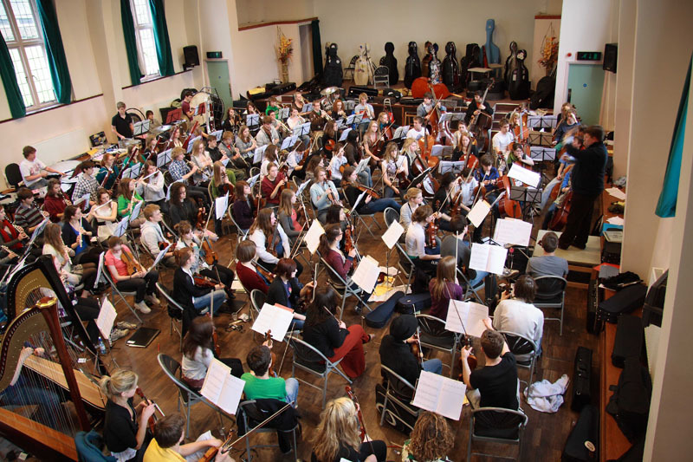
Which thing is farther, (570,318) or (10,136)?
(10,136)

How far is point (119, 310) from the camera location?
6.54 m

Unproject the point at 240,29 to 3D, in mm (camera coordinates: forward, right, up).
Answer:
(15180, -3111, 5917)

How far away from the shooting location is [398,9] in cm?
1664

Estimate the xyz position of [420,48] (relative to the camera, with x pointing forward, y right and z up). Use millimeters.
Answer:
(16672, 2385, 5885)

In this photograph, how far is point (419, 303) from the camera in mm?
5848

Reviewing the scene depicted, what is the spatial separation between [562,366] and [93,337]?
4.82 metres

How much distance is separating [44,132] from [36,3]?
8.39 ft

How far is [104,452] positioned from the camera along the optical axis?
4.22 metres

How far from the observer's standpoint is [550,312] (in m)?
6.01

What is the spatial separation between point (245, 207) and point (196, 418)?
3.10 meters

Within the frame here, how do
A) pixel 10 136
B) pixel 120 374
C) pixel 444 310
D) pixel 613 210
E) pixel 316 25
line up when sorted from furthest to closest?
pixel 316 25, pixel 10 136, pixel 613 210, pixel 444 310, pixel 120 374

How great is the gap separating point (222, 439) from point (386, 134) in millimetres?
6868

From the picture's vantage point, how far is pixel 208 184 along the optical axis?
8.98m

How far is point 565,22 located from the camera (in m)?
11.5

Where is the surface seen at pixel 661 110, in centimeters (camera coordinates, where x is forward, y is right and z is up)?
(507, 308, 118)

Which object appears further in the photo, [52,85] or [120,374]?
[52,85]

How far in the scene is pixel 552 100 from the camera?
13227mm

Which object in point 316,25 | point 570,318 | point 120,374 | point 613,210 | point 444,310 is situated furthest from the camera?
point 316,25

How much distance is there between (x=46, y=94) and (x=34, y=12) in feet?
5.26

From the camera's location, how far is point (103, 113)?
40.3ft

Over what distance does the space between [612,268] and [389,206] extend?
3052 millimetres

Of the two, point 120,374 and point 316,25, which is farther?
point 316,25
